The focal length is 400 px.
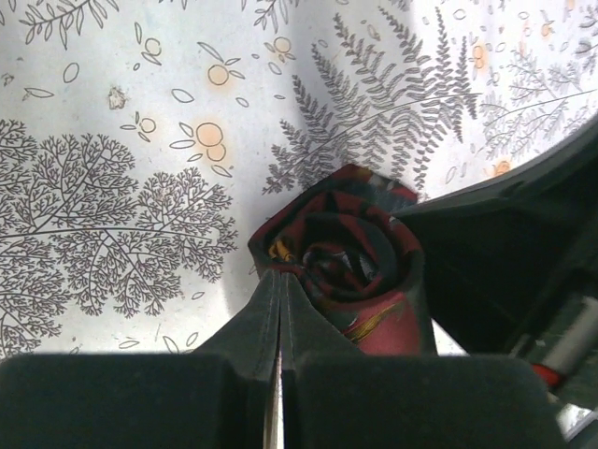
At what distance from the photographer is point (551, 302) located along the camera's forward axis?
11.9 centimetres

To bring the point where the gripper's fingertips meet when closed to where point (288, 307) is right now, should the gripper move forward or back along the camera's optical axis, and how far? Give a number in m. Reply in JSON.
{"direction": "back", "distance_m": 0.042}

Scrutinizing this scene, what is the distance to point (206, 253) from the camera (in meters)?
0.170

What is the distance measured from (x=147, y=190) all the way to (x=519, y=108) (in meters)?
0.255

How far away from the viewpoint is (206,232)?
0.168 metres

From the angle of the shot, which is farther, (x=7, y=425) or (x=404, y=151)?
(x=404, y=151)

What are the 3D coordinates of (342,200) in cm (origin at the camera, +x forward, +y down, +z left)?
(17.4, -1.0, -1.9)

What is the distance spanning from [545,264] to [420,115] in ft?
0.413

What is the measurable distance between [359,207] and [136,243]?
90 mm

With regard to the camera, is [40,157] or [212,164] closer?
[40,157]

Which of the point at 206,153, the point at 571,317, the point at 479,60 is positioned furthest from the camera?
the point at 479,60

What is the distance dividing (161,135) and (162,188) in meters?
0.020

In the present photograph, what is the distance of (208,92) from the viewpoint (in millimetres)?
160

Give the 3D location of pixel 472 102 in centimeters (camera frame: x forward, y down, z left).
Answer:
(25.2, -7.6, -10.7)

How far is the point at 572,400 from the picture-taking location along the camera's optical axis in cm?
11.9

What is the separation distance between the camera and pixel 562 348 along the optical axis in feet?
0.383

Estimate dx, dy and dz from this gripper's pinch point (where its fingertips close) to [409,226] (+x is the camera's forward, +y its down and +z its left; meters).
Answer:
(0.011, -0.019, -0.050)

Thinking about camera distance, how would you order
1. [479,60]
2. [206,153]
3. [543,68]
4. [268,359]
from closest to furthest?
[268,359], [206,153], [479,60], [543,68]

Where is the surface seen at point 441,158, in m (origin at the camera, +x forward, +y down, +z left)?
(0.243, -0.039, -0.085)

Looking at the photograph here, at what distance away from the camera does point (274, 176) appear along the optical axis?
18.2 centimetres

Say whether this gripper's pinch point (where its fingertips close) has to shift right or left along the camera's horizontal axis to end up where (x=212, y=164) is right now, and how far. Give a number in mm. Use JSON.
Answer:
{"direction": "left", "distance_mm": 30}

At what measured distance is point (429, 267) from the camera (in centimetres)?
16.0

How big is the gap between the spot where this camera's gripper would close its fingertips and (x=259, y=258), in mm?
20

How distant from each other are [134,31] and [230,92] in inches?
1.62

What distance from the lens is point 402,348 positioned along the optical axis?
0.130m
